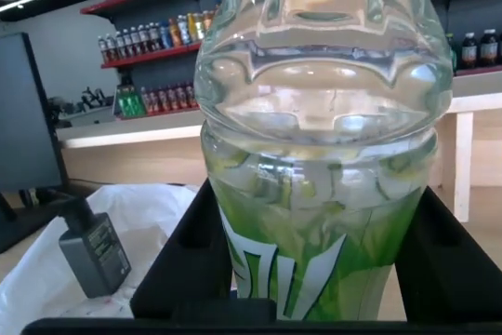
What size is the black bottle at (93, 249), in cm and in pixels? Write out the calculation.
Actual span ≈ 13.1 cm
Opposite edges: (69, 201), (114, 292)
Span in the image = √((114 − 69)² + (292 − 201)²) = 102 px
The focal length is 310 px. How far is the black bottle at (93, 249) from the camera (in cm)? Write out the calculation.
Depth = focal length × actual span ÷ span in the image = 310 × 13.1 ÷ 102 = 39.8 cm
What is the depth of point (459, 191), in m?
0.40
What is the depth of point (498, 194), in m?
0.43
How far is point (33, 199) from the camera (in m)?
0.75
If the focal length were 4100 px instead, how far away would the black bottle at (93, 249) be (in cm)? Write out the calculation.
Depth = focal length × actual span ÷ span in the image = 4100 × 13.1 ÷ 102 = 526.6 cm
